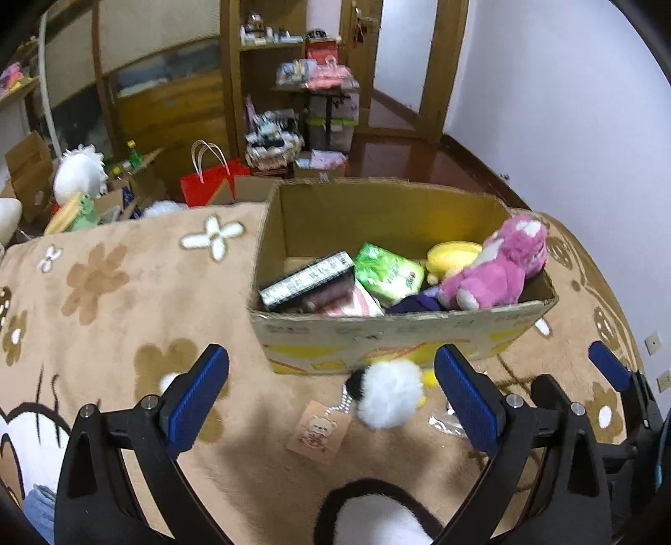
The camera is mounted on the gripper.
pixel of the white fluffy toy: (388,398)
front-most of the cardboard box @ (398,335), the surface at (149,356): the cardboard box @ (398,335)
